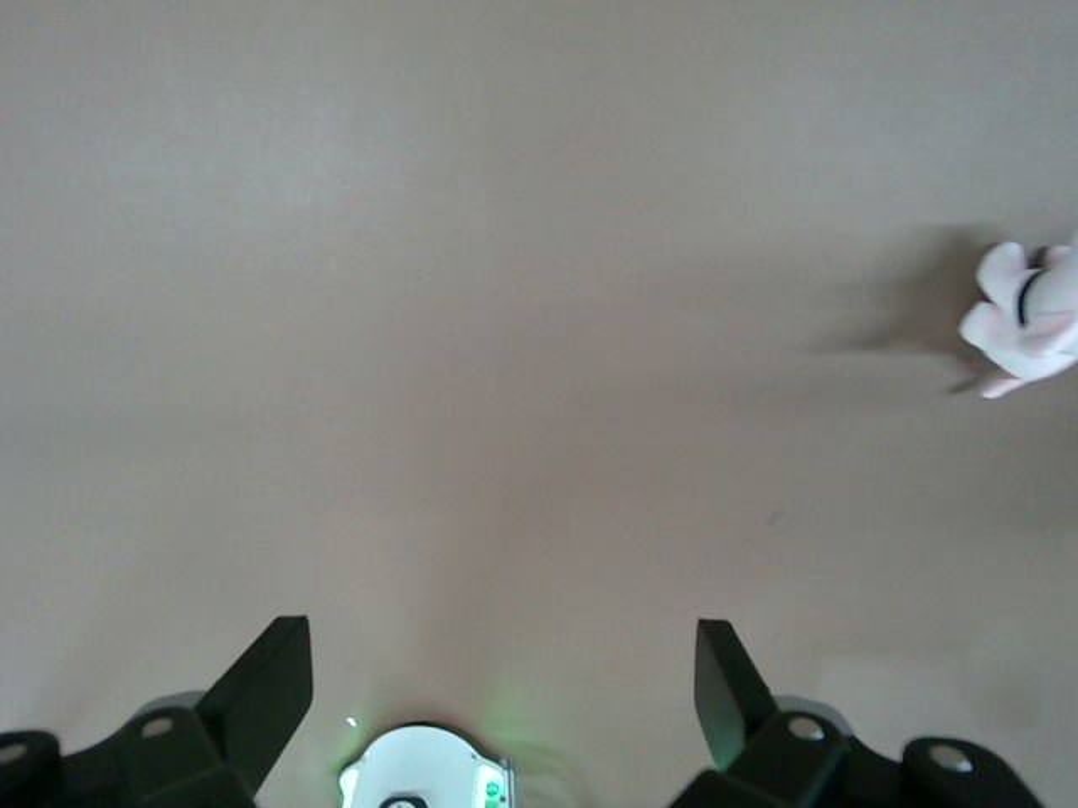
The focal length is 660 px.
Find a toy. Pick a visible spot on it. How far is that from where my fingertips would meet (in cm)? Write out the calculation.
Where the fingertips would meet: at (503, 657), depth ≈ 16.4 cm
Toy: at (1028, 329), depth ≈ 50.3 cm
Ahead = object depth − fingertip depth = 50.3 − 16.4 = 33.9 cm
Right of the fingertips ≈ 38.7 cm
Down from the fingertips ≈ -12.6 cm
Total distance = √(ahead² + right² + down²) = √(33.9² + 38.7² + (-12.6)²) = 53.0 cm
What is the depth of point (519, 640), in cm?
71.1
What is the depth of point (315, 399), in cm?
62.7
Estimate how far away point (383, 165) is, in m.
0.564
